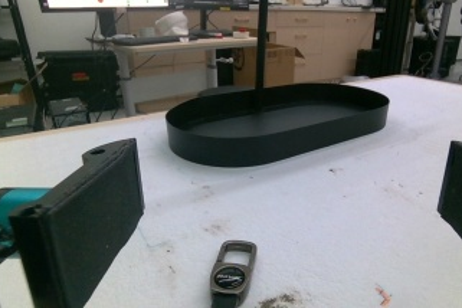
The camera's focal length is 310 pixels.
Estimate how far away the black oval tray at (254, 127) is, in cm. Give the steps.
Real span ≈ 25.4 cm
Edges: (168, 138), (386, 110)
Span in pixels = √((386 - 168)² + (138 - 110)²) = 220 px
Depth = focal length × real span / span in pixels = 310 × 25.4 / 220 = 35.8 cm
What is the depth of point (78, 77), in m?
2.42
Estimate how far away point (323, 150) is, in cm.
32.9
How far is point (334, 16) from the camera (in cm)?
307.5
